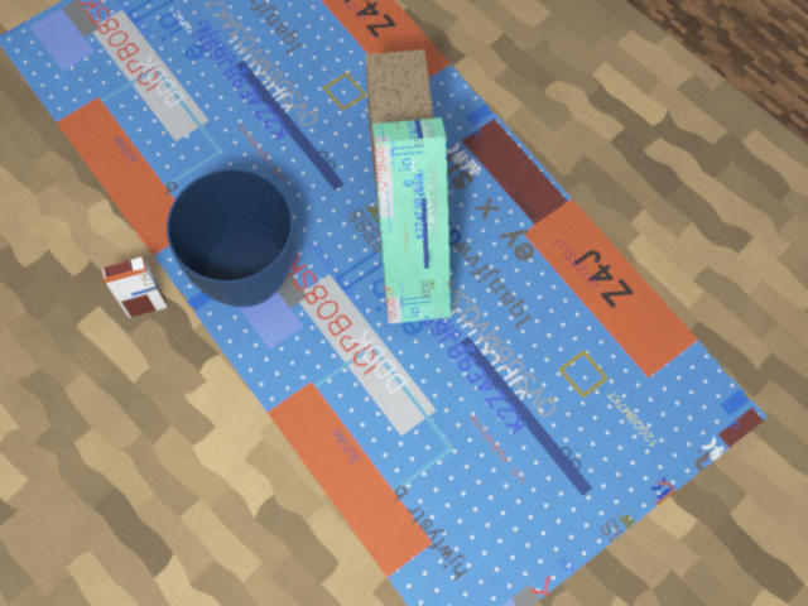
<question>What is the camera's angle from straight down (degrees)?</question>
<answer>about 21 deg</answer>
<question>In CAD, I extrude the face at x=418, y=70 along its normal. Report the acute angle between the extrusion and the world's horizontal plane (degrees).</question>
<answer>about 90 deg</answer>
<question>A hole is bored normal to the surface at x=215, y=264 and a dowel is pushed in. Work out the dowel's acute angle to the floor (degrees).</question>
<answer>about 90 deg</answer>
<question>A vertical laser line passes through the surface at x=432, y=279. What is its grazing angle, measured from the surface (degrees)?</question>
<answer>about 30 deg</answer>
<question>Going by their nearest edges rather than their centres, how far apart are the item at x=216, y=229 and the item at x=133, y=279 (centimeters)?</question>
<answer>about 2.1cm</answer>
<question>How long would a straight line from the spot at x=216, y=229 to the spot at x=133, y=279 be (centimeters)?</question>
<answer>about 9.4cm</answer>
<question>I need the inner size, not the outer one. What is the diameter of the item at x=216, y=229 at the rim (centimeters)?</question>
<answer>about 8.8cm</answer>
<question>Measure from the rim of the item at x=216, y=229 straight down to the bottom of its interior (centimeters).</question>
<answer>about 8.3cm</answer>
